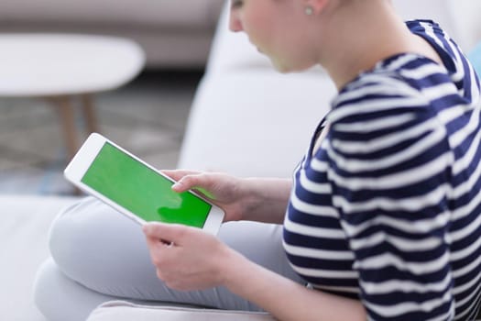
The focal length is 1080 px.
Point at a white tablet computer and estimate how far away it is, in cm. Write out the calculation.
Location: (137, 186)
Opposite edges: (73, 157), (218, 226)
Size in the image = √((218 - 73)² + (226 - 157)²) = 161 px
Actual size ≈ 19.0 cm
Depth = focal length × actual size / size in the image = 1080 × 19.0 / 161 = 127.5 cm
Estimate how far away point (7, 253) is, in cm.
152.3
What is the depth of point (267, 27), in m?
1.12
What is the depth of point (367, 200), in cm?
106.1
